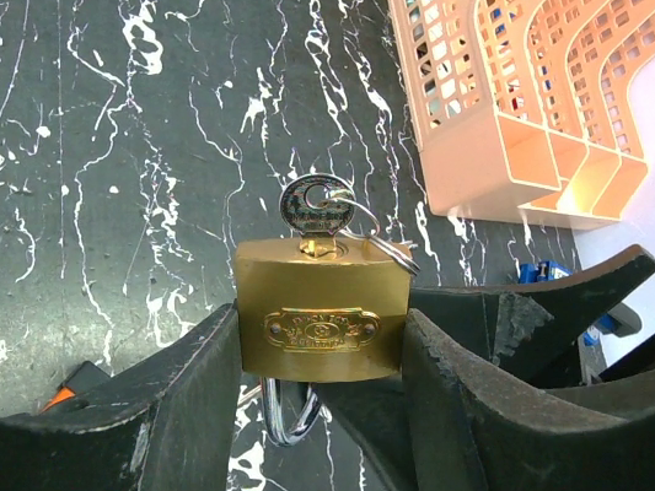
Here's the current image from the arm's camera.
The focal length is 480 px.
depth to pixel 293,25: 42.2 centimetres.
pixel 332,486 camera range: 32.2 centimetres.
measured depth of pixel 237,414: 9.6 centimetres.
